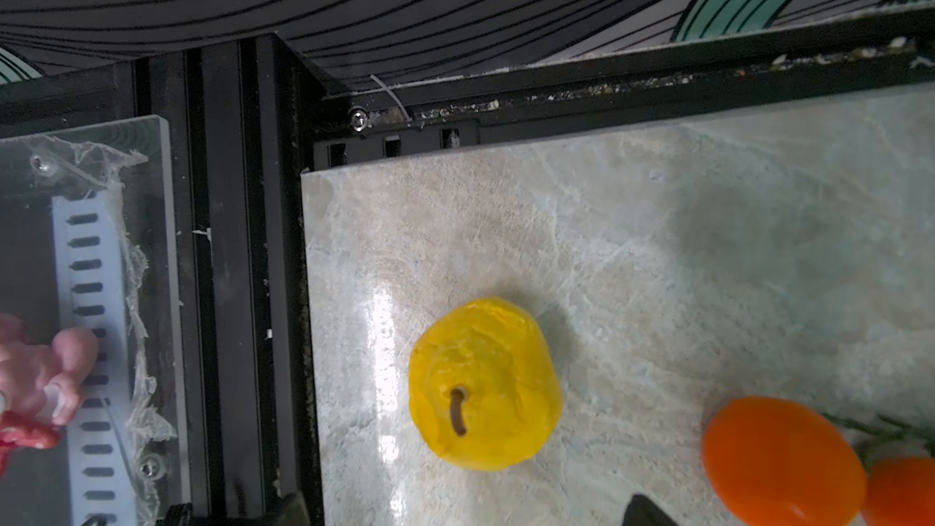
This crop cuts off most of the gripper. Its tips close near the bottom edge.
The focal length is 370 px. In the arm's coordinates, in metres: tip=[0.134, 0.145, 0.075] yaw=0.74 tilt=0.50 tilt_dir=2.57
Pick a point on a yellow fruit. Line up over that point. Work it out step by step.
Yellow fruit: pixel (484, 382)
Where the gripper would land: (471, 468)
Gap right in the image ~ 0.006 m
Gap up in the image ~ 0.029 m
Image right, in the arm's axes = (cos(yaw), sin(yaw)) = (cos(0.74), sin(0.74)) = (0.738, 0.674)
Image up, in the arm's axes = (-sin(yaw), cos(yaw)) = (-0.674, 0.738)
Move = gap right * image right + gap up * image up = 0.006 * (0.738, 0.674) + 0.029 * (-0.674, 0.738) = (-0.015, 0.025) m
Target = tip + move = (0.134, 0.145) + (-0.015, 0.025) = (0.119, 0.170) m
Distance to move = sqrt((-0.015)**2 + 0.025**2) = 0.029 m
Lined up before moving (within 0.02 m)? 0.029 >= 0.02, so no
